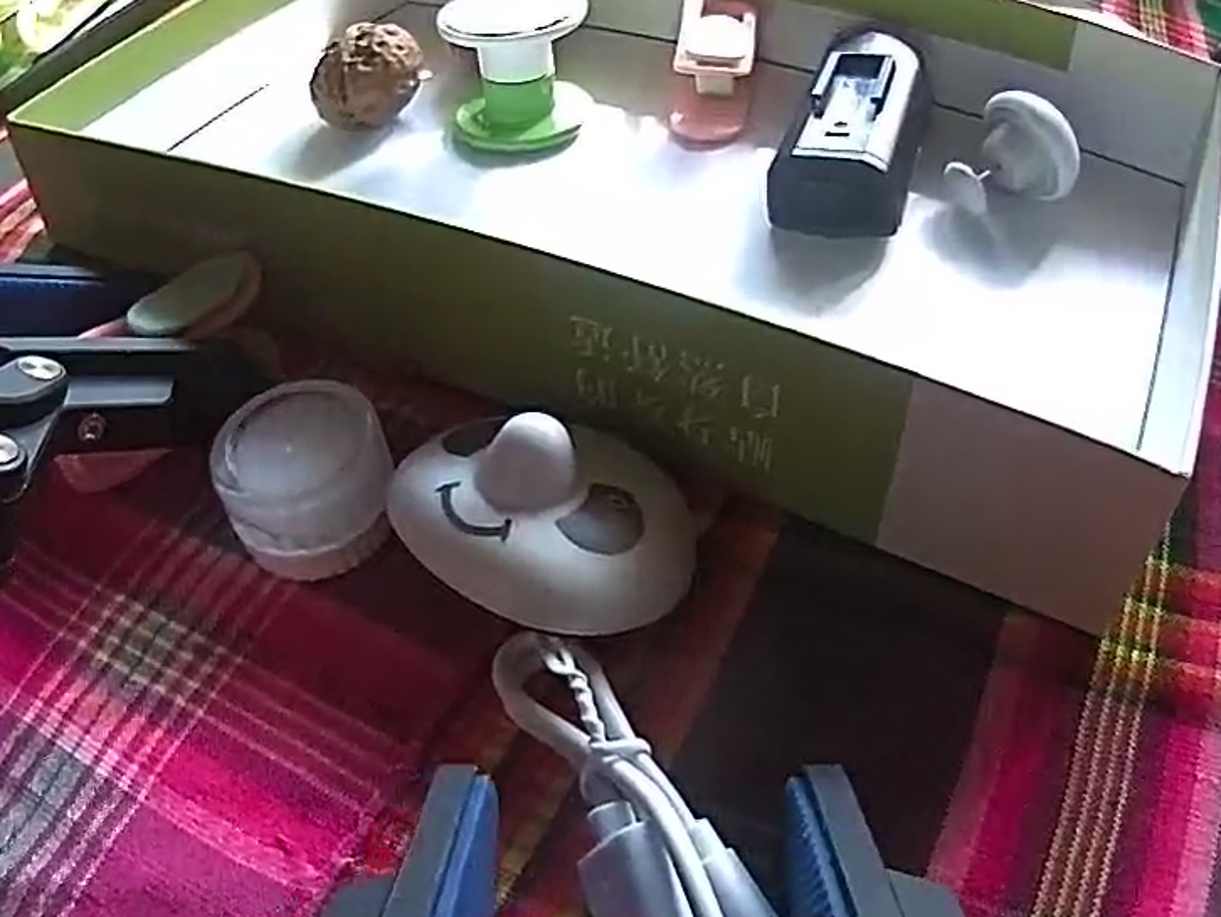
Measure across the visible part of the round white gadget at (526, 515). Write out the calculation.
Real span ≈ 4.2 cm
Endpoints: (400, 468), (690, 577)
Span in the image = √((690 - 400)² + (577 - 468)²) = 310 px
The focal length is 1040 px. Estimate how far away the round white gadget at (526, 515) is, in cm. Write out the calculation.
Depth = focal length · real span / span in the image = 1040 · 4.2 / 310 = 14.1 cm
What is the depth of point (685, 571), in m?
0.142
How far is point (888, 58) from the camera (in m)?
0.207
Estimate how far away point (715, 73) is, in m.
0.214
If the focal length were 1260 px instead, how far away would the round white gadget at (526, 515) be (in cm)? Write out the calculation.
Depth = focal length · real span / span in the image = 1260 · 4.2 / 310 = 17.1 cm
